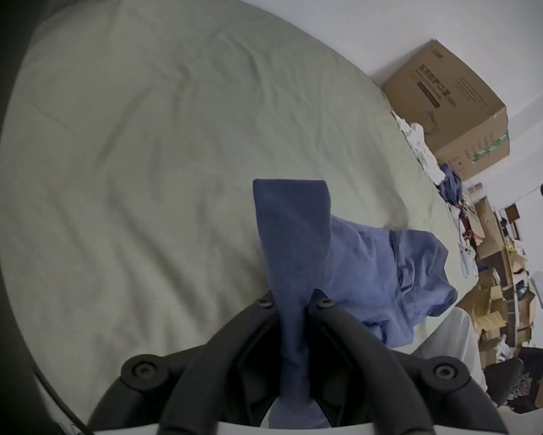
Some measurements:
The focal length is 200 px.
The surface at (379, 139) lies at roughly 48.7 cm from the camera.
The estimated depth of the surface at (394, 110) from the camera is 84.4 cm.
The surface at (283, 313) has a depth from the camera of 9.1 cm.
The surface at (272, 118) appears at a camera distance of 28.9 cm.
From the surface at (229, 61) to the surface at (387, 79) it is 112.5 cm.
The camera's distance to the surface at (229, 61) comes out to 29.8 cm.
